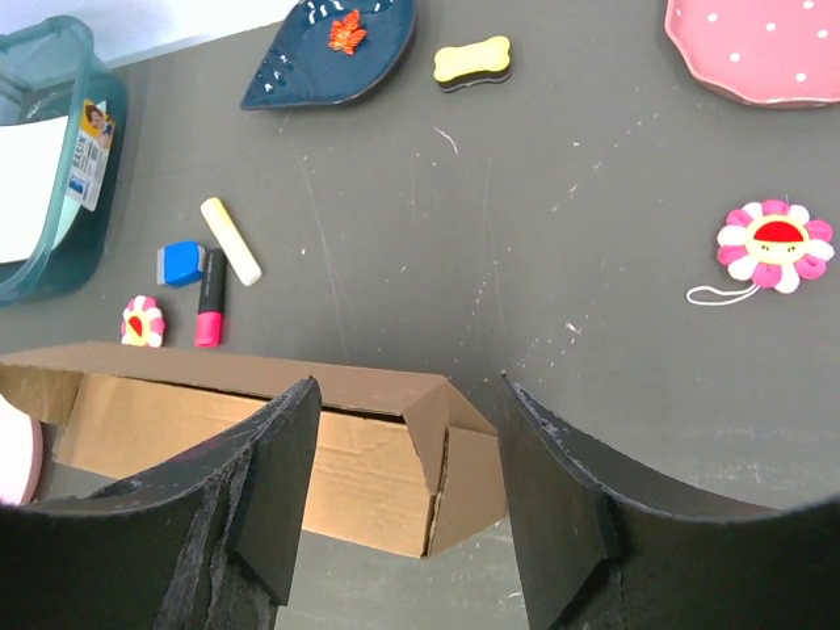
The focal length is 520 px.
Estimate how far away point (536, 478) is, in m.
0.103
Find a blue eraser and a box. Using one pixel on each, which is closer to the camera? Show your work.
Blue eraser: at (179, 261), depth ~ 54.9 cm
Box: at (407, 482), depth ~ 23.8 cm
Compare the depths: 23.8 < 54.9
Closer to the camera: box
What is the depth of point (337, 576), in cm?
43.2
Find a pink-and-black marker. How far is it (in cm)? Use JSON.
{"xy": [211, 302], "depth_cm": 52.7}
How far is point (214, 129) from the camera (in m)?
0.608
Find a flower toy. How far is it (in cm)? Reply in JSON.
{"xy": [771, 243], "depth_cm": 36.0}
